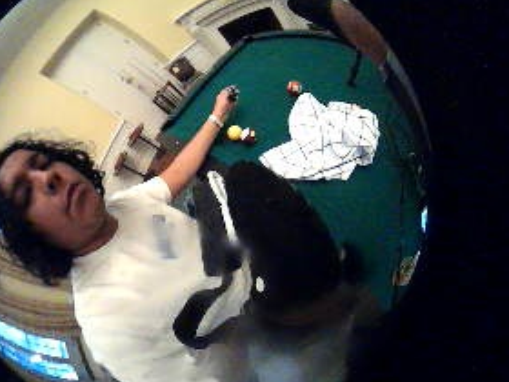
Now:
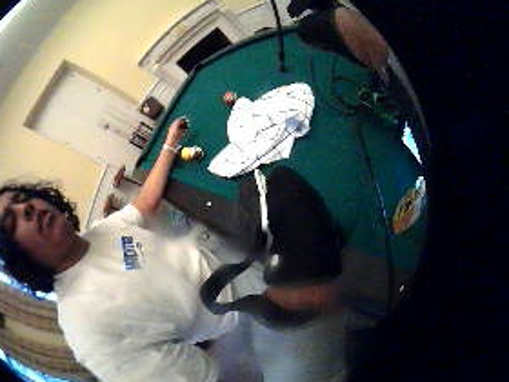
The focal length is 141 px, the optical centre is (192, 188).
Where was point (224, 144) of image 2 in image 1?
[284, 139]
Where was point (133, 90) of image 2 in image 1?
[165, 47]
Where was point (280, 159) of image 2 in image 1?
[339, 179]
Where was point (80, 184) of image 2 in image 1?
[93, 137]
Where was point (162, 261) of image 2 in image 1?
[195, 251]
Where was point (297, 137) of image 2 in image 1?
[358, 164]
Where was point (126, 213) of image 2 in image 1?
[154, 187]
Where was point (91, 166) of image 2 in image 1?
[107, 119]
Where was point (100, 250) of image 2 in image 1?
[129, 230]
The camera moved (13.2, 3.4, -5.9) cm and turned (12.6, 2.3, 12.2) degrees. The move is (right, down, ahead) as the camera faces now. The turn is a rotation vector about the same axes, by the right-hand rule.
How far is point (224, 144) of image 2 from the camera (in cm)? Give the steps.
In image 1: (284, 139)
Lens distortion: too large to triangulate
Estimated depth: about 53.1 cm
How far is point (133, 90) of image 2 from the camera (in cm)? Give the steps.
In image 1: (165, 47)
Lens distortion: too large to triangulate
Estimated depth: about 235.9 cm
